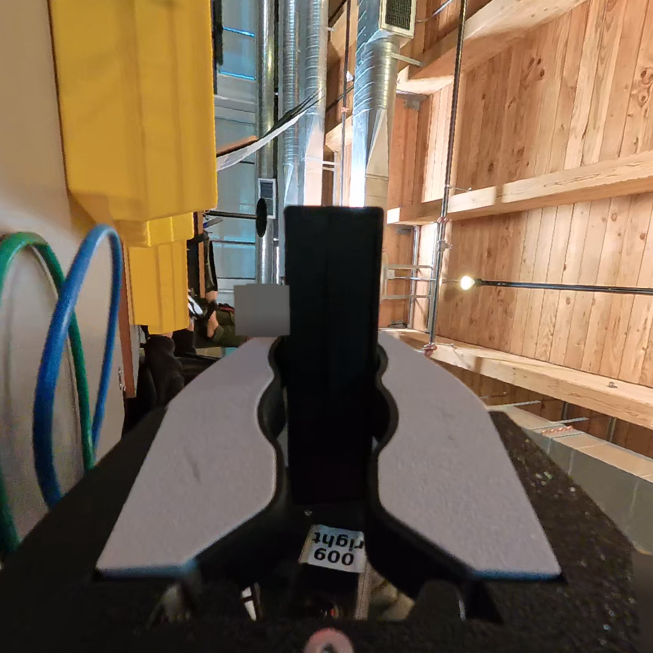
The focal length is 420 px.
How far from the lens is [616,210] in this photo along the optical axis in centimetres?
271.0

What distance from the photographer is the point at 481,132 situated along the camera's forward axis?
380.9 centimetres

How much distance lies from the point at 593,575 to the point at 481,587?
1.6 centimetres

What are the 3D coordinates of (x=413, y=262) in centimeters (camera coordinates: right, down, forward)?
(95.9, -66.2, 471.2)

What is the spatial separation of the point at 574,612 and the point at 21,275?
0.739ft

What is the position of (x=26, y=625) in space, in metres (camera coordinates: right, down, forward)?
(-0.040, 0.040, 0.052)

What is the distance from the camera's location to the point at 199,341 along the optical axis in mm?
2818

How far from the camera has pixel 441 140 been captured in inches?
171.10

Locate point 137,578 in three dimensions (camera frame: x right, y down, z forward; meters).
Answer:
(-0.028, 0.037, 0.058)

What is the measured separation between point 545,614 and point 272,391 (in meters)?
0.066

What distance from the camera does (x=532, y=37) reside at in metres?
3.325

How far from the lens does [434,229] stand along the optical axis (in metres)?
4.401

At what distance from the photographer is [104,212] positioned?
35.6cm

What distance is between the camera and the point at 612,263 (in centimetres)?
272.1

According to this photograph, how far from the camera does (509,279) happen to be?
11.439ft

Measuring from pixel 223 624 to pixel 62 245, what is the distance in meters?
0.300
